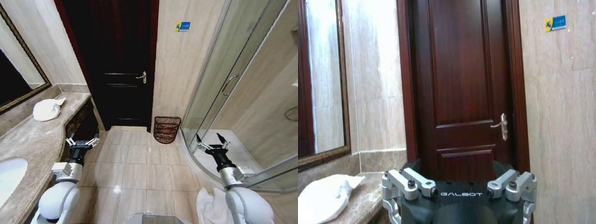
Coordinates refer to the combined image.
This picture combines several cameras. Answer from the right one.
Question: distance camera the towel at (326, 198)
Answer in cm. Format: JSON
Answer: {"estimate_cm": 66.1}

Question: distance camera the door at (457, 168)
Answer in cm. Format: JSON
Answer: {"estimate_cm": 116.2}

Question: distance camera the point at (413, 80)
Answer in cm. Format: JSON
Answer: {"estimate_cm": 110.2}

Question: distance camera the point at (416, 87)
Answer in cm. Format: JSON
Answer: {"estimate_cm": 116.5}

